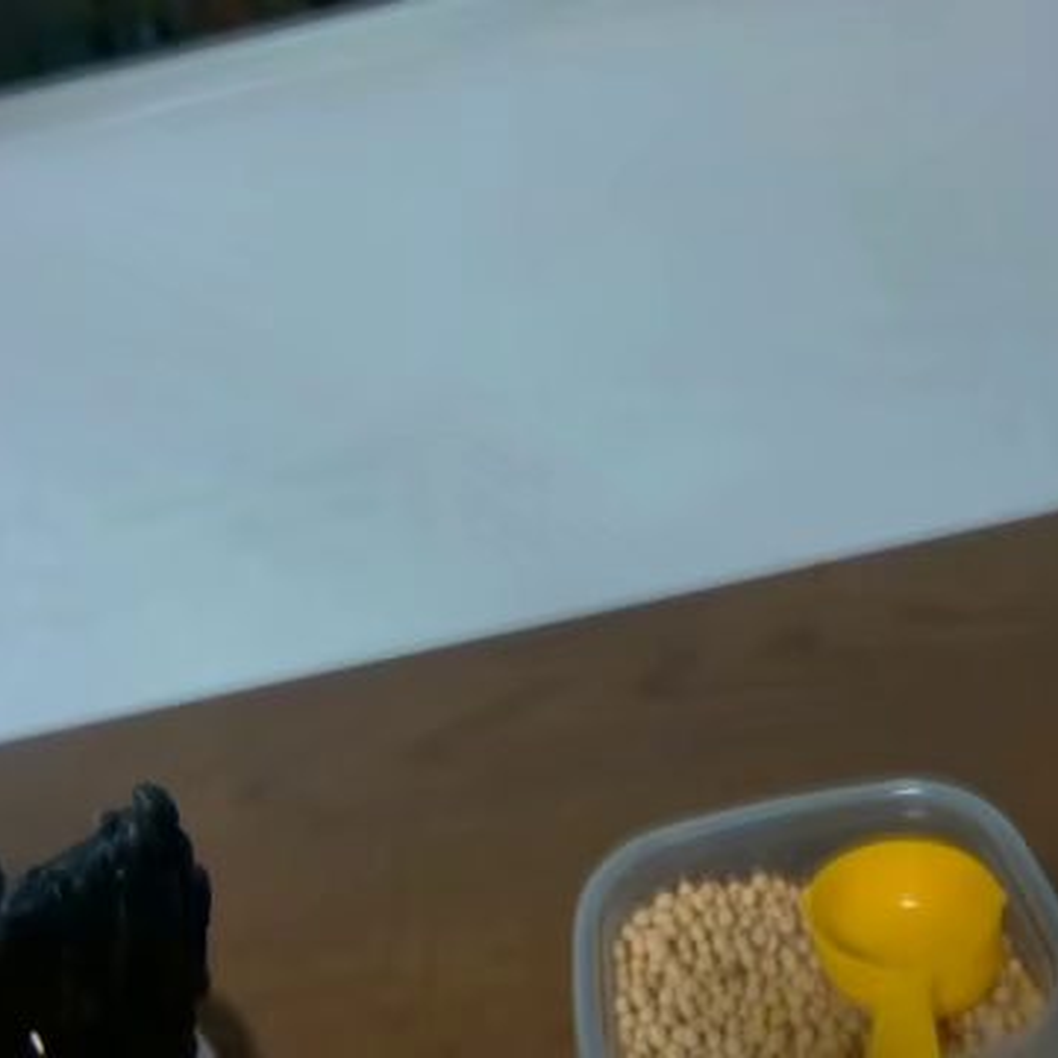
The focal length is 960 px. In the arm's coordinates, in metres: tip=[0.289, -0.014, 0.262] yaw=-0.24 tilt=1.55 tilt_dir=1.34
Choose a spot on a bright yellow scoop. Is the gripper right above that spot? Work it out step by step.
Bright yellow scoop: at (906, 900)
Where the gripper would land: below the image
Gap right in the image ≈ 0.052 m
Gap up in the image ≈ 0.168 m
Image right, in the arm's axes = (cos(yaw), sin(yaw)) = (cos(-0.24), sin(-0.24)) = (0.971, -0.238)
Image up, in the arm's axes = (-sin(yaw), cos(yaw)) = (0.238, 0.971)
Move = gap right · image right + gap up · image up = 0.052 · (0.971, -0.238) + 0.168 · (0.238, 0.971) = (0.090, 0.151) m
Target = tip + move = (0.289, -0.014) + (0.090, 0.151) = (0.379, 0.137) m
Distance to move = √(0.090² + 0.151²) = 0.176 m
Lined up (within 0.02 m)? 0.176 ≥ 0.02, so no
